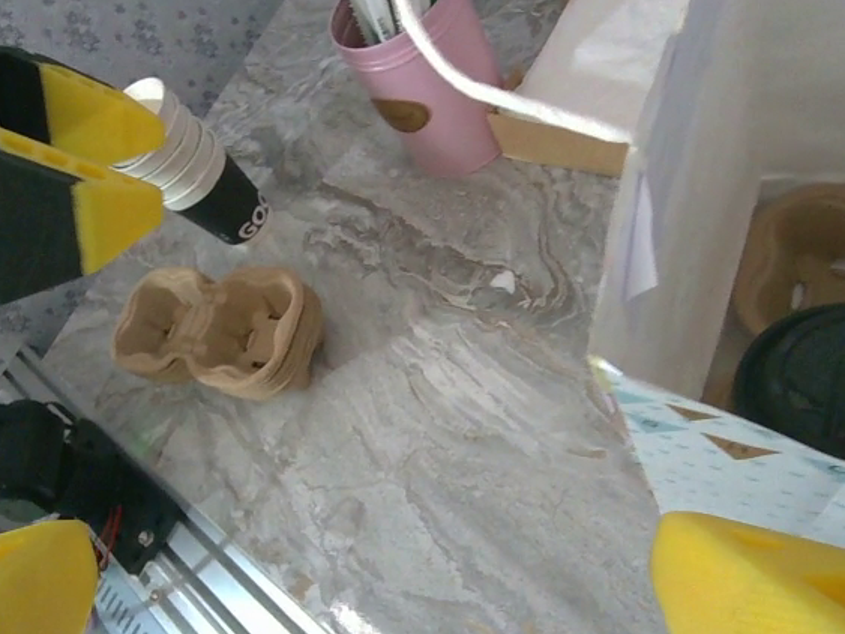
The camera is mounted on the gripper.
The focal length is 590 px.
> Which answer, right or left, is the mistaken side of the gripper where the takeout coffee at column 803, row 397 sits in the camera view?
left
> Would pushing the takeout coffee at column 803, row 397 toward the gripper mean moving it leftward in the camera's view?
yes
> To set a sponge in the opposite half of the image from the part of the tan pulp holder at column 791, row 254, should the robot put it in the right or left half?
left
